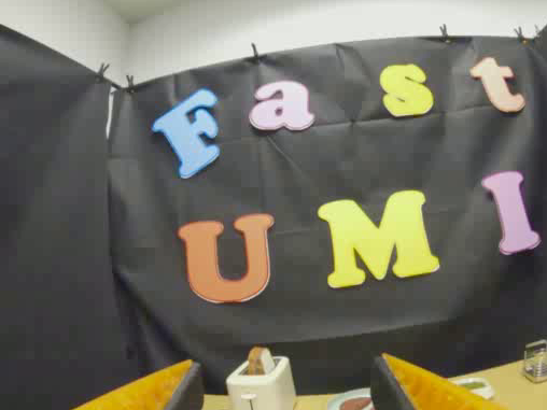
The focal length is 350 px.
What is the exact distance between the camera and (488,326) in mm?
889

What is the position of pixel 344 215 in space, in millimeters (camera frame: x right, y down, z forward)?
(220, 37, 1090)

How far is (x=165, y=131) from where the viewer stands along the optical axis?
4.345 ft

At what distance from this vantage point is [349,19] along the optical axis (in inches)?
66.90

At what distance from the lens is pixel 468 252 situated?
3.198 feet

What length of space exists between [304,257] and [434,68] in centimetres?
101.2

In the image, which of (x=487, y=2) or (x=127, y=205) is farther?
(x=487, y=2)

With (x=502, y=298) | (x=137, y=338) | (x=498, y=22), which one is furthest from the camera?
(x=498, y=22)

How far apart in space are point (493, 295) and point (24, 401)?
1.468 meters

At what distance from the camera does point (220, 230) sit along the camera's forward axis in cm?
113.8

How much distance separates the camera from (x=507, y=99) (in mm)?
1118

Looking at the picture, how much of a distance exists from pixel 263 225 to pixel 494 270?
2.517 ft

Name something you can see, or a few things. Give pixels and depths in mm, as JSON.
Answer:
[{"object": "small rack", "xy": [540, 359], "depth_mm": 610}, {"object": "plate", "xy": [353, 408], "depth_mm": 696}, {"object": "toaster", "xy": [262, 393], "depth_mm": 681}]

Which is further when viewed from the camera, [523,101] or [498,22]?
[498,22]

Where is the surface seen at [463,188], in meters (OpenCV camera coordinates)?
(0.626, -0.070, 1.050)

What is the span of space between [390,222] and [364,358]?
0.489 metres

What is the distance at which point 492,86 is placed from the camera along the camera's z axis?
45.21 inches

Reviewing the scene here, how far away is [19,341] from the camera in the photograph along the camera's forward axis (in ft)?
2.413
